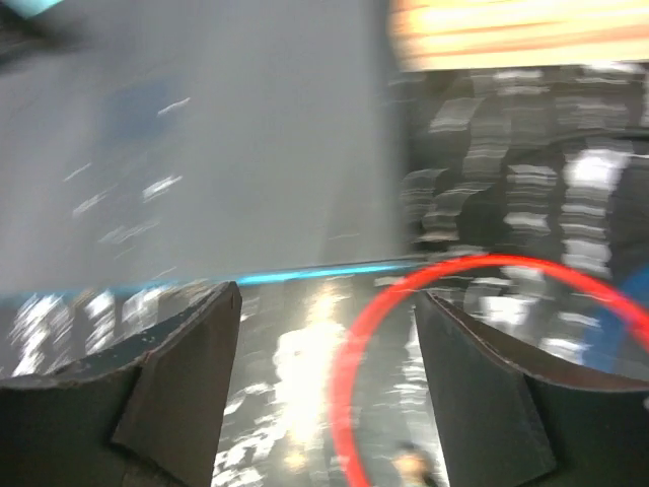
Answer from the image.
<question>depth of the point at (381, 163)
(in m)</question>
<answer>0.260 meters</answer>
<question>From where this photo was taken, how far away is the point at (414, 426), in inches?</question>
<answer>11.0 inches</answer>
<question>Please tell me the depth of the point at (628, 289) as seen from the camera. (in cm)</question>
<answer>24.5 centimeters</answer>
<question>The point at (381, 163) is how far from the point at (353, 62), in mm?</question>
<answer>76 millimeters</answer>
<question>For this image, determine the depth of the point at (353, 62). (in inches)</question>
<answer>10.8 inches</answer>
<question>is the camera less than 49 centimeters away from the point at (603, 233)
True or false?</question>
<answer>True</answer>
